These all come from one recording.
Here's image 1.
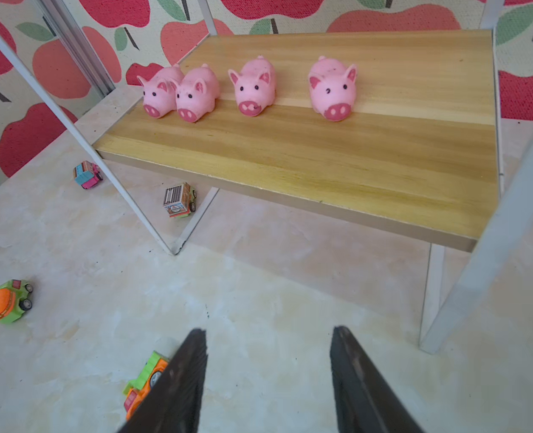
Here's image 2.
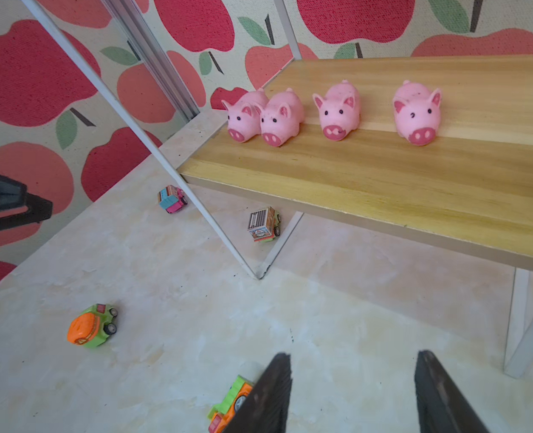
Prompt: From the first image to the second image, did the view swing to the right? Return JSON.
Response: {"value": "no"}

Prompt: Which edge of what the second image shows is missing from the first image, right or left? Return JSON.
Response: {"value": "left"}

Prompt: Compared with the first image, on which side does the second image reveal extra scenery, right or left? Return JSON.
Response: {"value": "left"}

